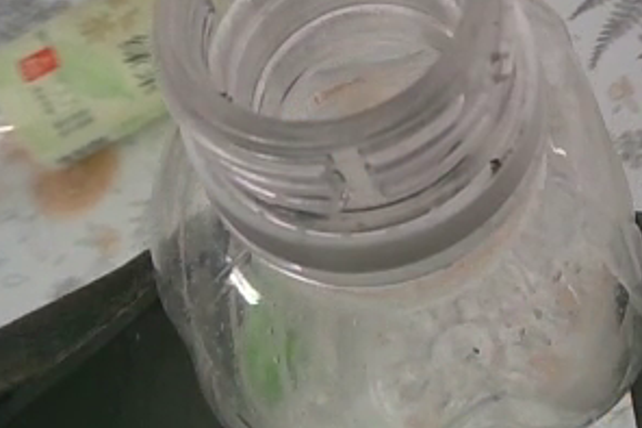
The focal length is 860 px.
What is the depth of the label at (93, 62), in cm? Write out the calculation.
Actual span: about 6.3 cm
Edges: (66, 9), (130, 133)
Span in the image = sqrt((130 - 66)^2 + (133 - 9)^2) = 140 px
Distance = focal length * actual span / span in the image = 860 * 6.3 / 140 = 38.7 cm
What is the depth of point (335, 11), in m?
0.114
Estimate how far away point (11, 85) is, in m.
0.375
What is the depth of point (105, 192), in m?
0.410
